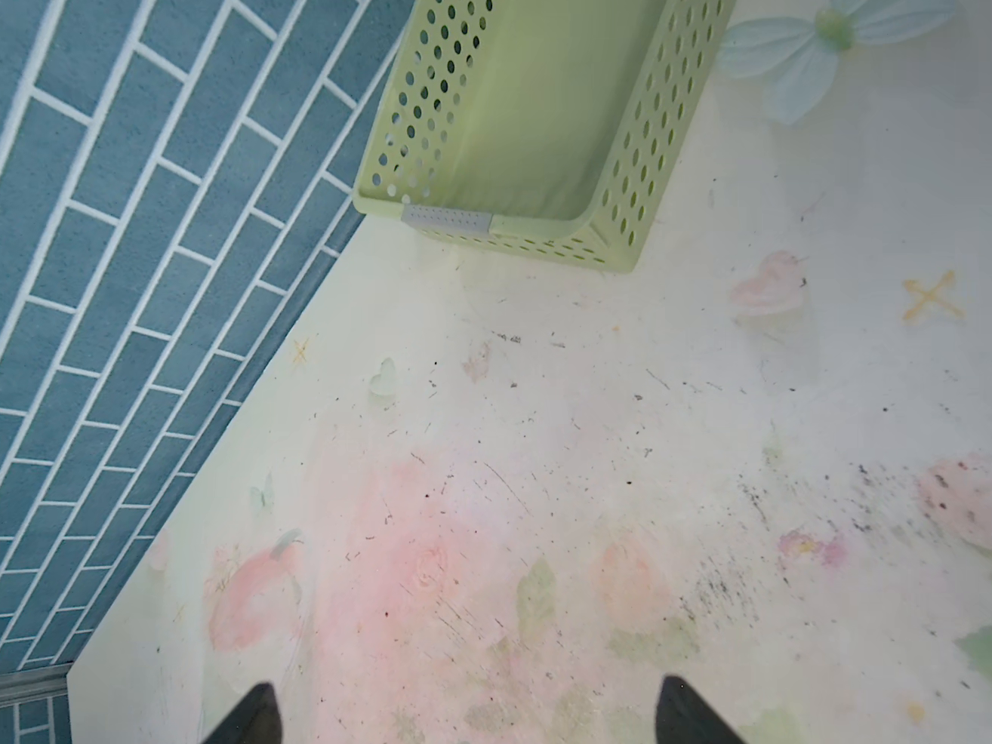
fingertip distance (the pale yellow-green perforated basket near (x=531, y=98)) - 42 cm.
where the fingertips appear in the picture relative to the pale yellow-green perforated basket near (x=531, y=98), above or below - Below.
